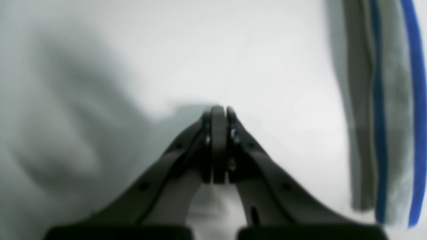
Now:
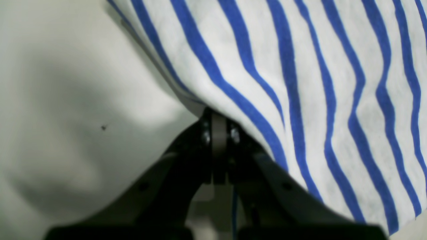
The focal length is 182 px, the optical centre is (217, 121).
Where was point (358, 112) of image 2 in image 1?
out of view
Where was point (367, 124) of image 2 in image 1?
out of view
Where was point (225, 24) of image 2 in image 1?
out of view
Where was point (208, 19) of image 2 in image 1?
out of view
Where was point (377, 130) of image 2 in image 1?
out of view
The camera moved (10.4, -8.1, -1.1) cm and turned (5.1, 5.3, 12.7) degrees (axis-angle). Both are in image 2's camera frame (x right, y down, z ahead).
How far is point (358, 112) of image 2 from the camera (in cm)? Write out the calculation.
Match in image 1: out of view, so can't triangulate
Depth ≈ 15.9 cm
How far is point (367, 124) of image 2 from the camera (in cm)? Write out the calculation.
Match in image 1: out of view, so can't triangulate
Depth ≈ 16.0 cm
